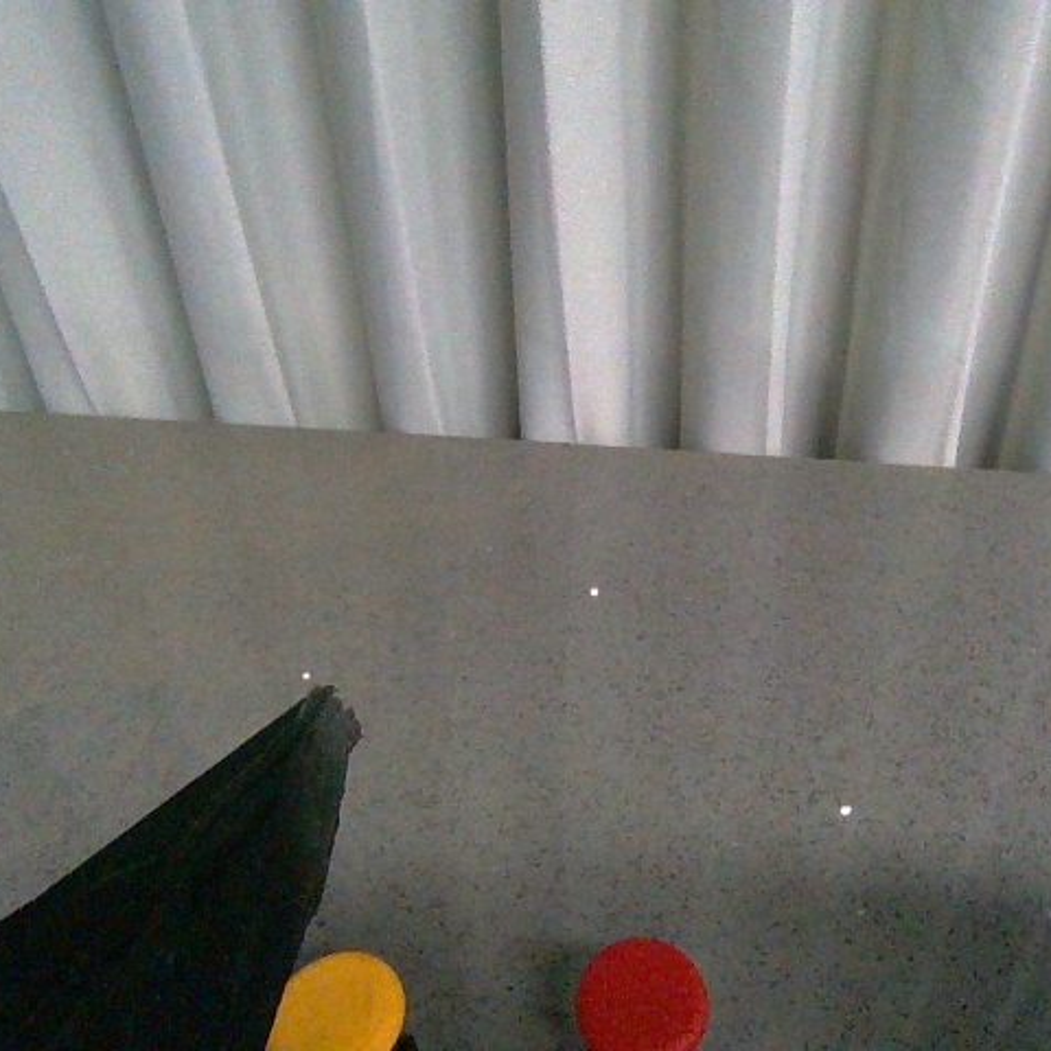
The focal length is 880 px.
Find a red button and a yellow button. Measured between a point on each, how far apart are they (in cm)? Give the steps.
Red button: pixel (640, 997), depth: about 24.4 cm
Yellow button: pixel (338, 1001), depth: about 24.4 cm
Difference across the image: about 8.5 cm
Depth difference = 24.4 - 24.4 = 0.0 cm
Straight-line distance = sqrt(difference across the image^2 + depth difference^2) = sqrt(8.5^2 + 0.0^2) = 8.5 cm
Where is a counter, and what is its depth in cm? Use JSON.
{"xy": [791, 614], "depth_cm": 52.7}
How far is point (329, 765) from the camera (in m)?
0.094
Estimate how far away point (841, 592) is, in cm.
54.5
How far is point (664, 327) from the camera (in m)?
0.656
